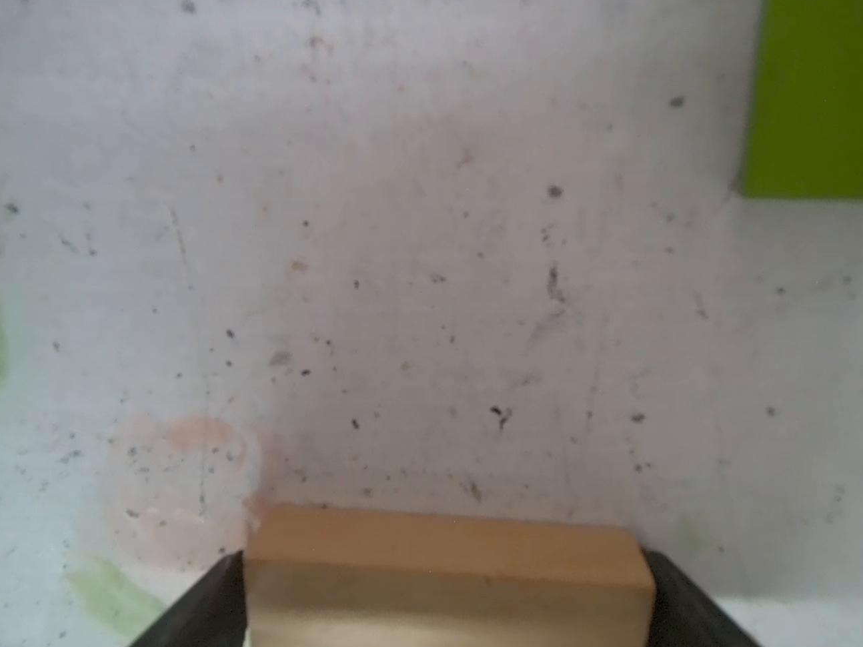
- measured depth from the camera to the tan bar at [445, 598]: 3.2 inches
